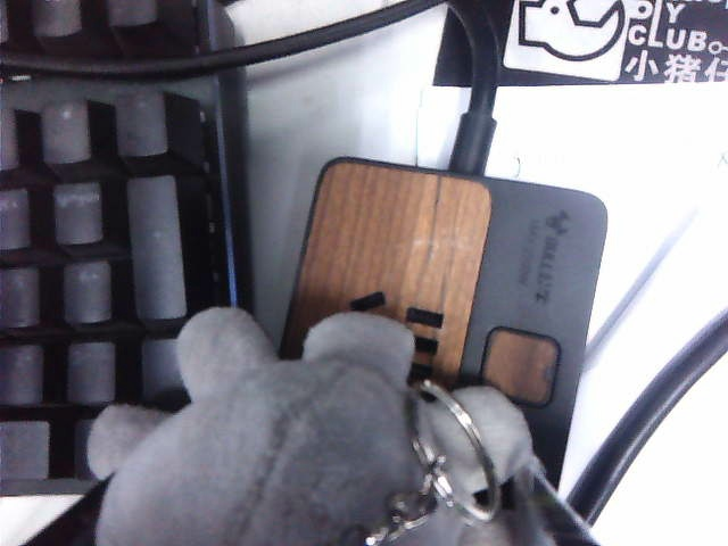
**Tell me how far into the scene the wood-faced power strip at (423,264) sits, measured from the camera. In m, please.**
0.123

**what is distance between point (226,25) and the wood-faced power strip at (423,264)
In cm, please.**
8.8

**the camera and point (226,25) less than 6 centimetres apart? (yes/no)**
No.

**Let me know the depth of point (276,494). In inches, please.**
2.7

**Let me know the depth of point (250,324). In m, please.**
0.112

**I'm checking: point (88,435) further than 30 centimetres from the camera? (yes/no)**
No.

